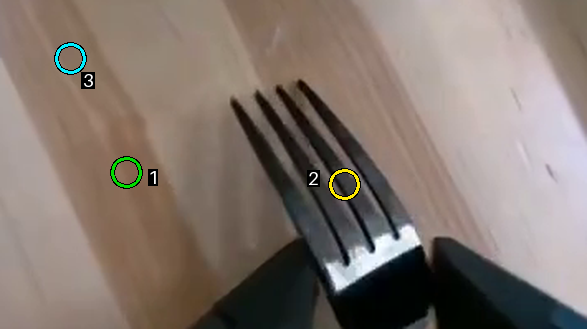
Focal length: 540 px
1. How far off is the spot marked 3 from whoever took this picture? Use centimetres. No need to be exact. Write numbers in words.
ten centimetres
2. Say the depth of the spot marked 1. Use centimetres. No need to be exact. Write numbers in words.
ten centimetres
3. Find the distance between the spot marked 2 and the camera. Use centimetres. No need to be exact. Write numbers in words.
ten centimetres
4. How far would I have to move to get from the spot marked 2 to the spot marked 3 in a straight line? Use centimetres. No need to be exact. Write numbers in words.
six centimetres
